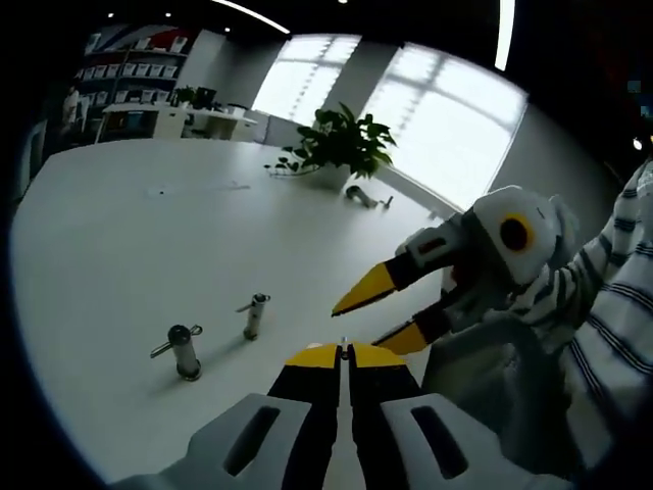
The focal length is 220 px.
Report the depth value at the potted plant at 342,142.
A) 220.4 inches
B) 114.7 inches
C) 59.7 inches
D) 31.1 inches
D

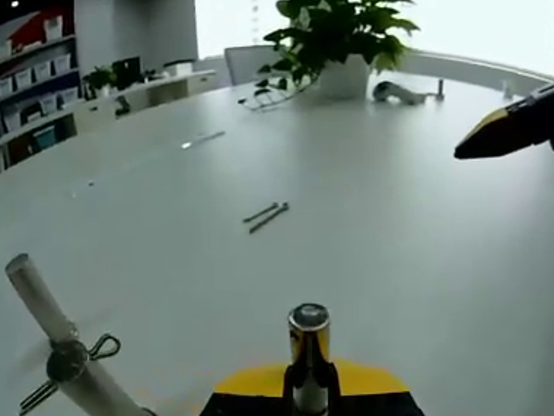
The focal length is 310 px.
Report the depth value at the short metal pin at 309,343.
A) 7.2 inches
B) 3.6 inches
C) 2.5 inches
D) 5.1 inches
B

